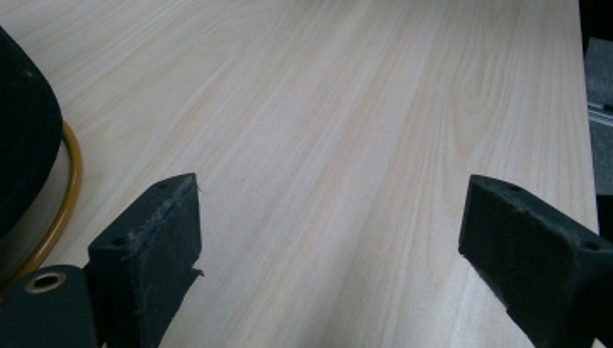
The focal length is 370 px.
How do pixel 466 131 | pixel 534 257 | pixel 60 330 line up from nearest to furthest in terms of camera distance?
pixel 60 330 < pixel 534 257 < pixel 466 131

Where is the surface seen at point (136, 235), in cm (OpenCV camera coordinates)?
(-3.1, 1.1, 6.7)

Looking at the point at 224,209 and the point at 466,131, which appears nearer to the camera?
the point at 224,209

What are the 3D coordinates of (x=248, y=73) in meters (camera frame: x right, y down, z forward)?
(-0.038, -0.065, 0.239)

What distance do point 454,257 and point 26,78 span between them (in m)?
0.194

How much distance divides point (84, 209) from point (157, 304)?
124 mm

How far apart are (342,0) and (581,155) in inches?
8.10

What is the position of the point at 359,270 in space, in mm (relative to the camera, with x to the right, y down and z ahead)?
(23, 43, 163)

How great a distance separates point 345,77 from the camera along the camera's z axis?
0.799 feet

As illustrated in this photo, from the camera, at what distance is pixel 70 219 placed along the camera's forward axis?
16.7cm

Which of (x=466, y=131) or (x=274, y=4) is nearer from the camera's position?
(x=466, y=131)

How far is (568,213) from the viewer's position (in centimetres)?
19.0

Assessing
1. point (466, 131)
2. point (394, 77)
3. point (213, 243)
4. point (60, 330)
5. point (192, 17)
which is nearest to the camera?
point (60, 330)

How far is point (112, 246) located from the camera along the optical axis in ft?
0.210

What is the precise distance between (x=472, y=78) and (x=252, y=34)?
0.157 m

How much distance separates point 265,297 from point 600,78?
5.554ft

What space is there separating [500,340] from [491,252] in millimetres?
89

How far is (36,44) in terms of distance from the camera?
0.243 m

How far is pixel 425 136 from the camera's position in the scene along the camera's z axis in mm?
216

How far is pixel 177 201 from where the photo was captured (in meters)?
0.082

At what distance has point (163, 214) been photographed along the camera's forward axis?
7.6 centimetres

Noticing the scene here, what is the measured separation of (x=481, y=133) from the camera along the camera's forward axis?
22.1 cm
